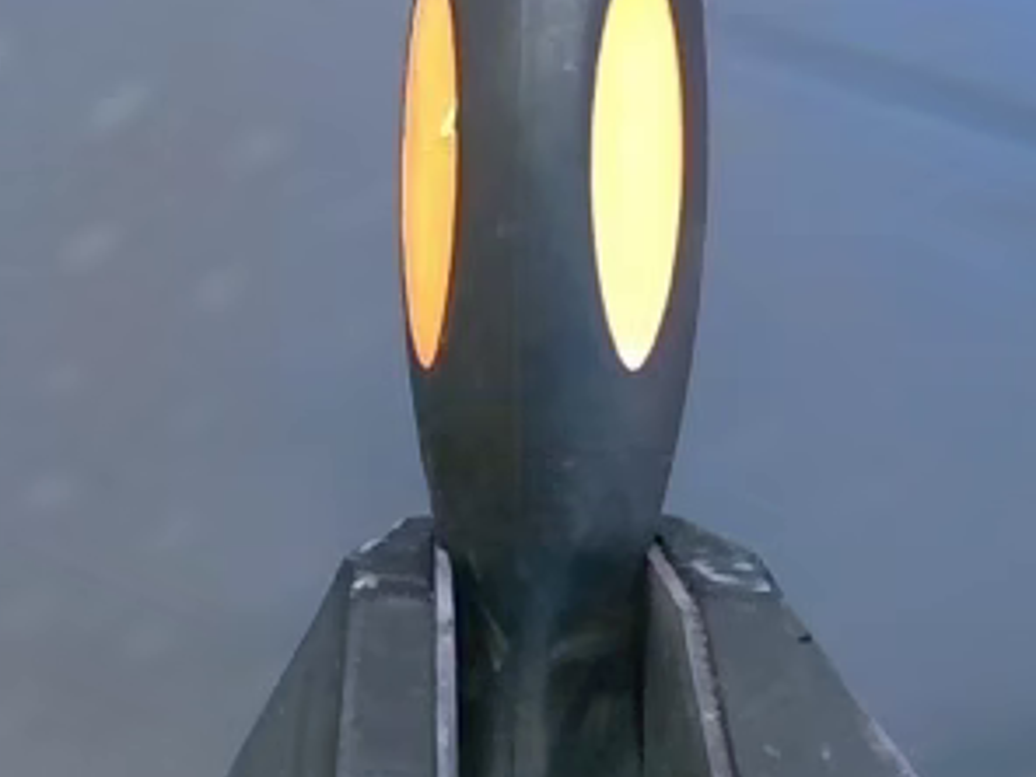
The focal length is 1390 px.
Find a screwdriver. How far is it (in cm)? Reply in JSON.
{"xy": [554, 96], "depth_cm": 10.8}
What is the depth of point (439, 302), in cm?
11.6
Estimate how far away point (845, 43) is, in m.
0.22
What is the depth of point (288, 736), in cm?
9.6
